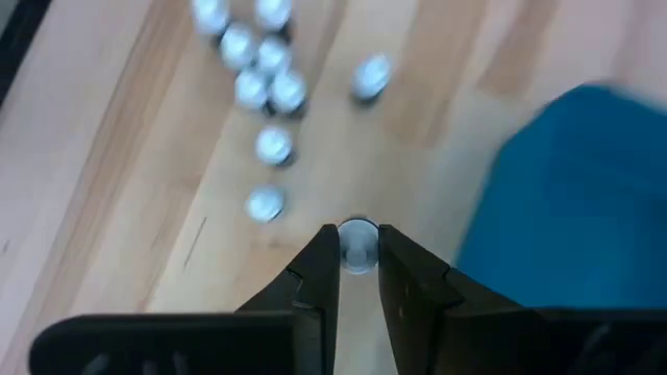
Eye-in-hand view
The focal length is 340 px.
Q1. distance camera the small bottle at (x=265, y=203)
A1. 17.3 cm

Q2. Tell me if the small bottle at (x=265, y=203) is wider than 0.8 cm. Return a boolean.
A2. True

